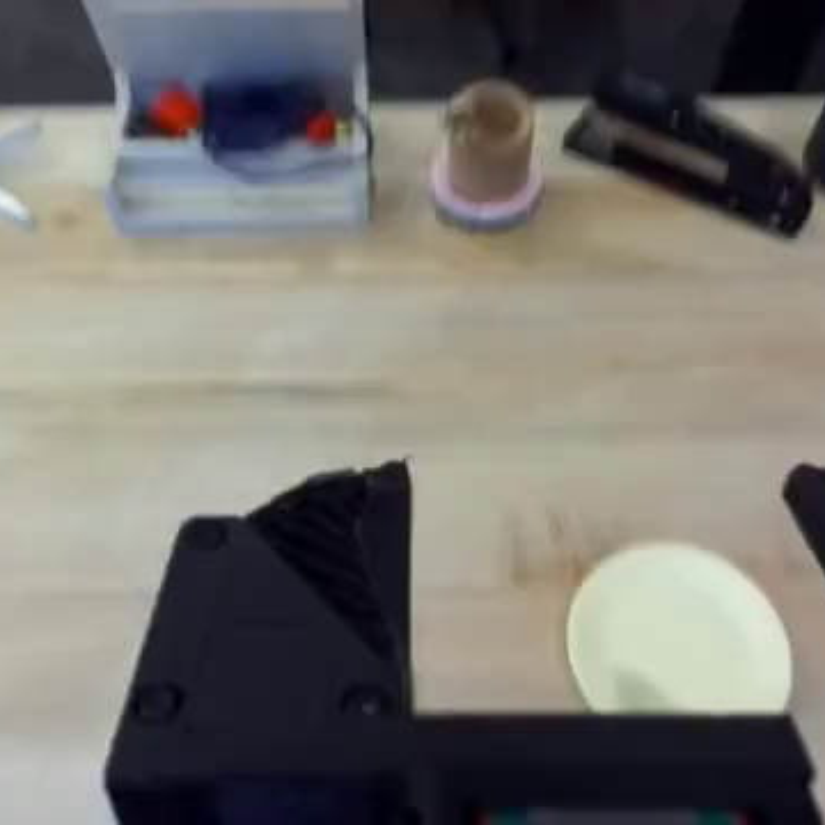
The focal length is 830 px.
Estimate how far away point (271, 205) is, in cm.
59.9
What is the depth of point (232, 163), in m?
0.577
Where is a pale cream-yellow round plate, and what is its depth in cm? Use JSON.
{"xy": [679, 640], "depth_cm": 44.3}
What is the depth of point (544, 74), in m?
1.971
